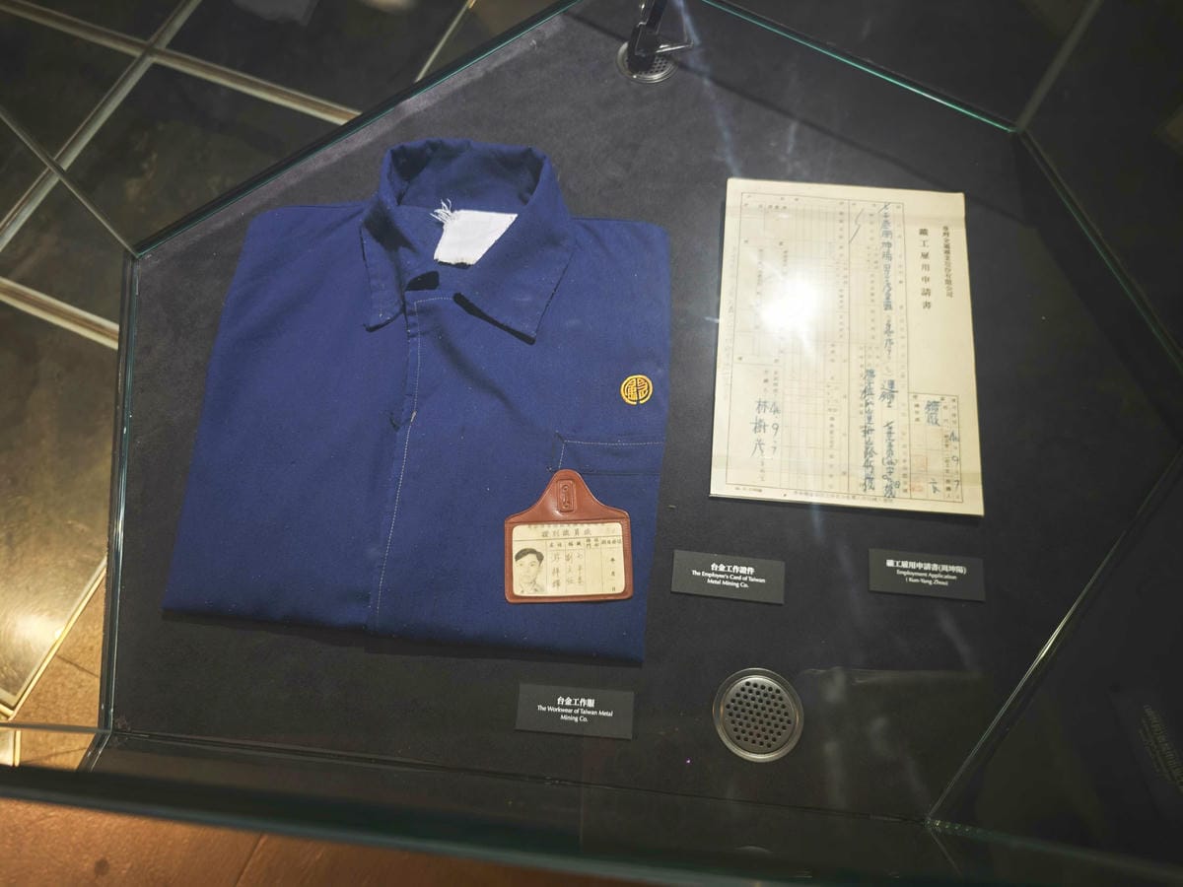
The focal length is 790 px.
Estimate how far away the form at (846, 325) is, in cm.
68.7
